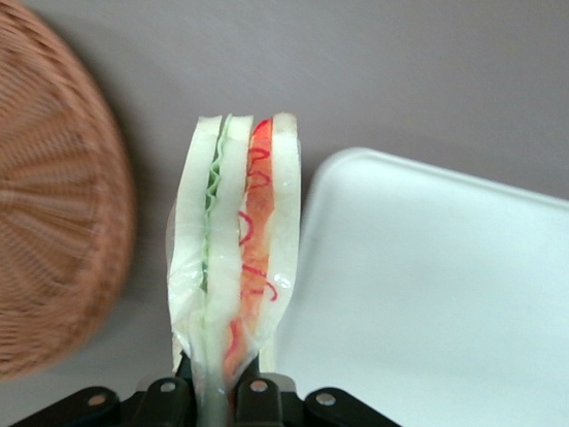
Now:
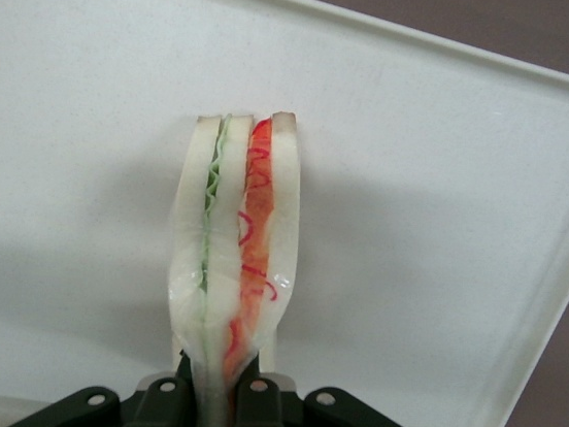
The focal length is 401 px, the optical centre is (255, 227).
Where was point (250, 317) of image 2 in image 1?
moved
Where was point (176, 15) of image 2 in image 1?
[487, 206]
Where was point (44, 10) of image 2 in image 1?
[409, 202]
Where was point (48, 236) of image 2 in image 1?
[376, 328]
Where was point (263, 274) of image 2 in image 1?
moved
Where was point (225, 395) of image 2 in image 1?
moved
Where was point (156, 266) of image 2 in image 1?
[440, 349]
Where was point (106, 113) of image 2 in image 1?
[431, 259]
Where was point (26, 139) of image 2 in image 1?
[378, 271]
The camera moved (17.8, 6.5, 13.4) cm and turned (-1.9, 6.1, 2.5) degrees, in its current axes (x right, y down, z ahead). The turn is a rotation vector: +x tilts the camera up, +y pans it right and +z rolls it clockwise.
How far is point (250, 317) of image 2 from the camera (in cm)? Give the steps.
Match in image 1: it moved, so can't triangulate
Estimated depth ≈ 12.8 cm
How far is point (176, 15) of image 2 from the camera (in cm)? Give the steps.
Match in image 1: (487, 206)
Lens distortion: small
Without the rotation = (487, 206) rotated by (1.9, -6.1, -2.5) degrees = (432, 185)
Parallax in x = 432 - 176 = 256 px
Pixels from centre = 432 - 255 = 177 px
Depth = (focal length · move right - pixels from centre · move ahead) / parallax = (401 · 17.8 - 177 · 13.4) / 256 = (7137.8 - 2371.8) / 256 = 4766 / 256 = 18.6 cm
